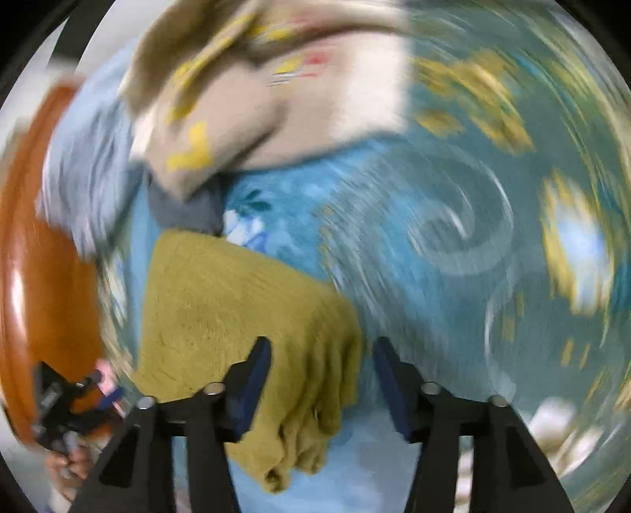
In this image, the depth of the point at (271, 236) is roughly 19.4 centimetres.
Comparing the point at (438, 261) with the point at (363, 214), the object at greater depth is the point at (363, 214).
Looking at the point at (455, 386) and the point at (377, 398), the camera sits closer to the point at (455, 386).
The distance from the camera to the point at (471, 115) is 12.1 centimetres.
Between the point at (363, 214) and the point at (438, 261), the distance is 6.0 centimetres.
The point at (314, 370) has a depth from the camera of 14.6 centimetres.
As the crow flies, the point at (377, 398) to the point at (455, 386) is 5.6 centimetres.
